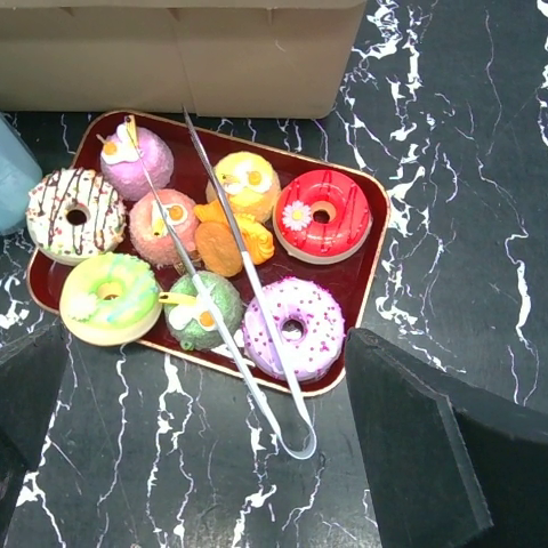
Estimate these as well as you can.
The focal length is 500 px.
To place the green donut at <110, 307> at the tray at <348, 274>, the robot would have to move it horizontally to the right in the image.
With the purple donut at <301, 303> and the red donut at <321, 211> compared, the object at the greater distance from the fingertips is the red donut.
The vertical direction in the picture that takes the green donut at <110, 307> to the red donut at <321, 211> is up.
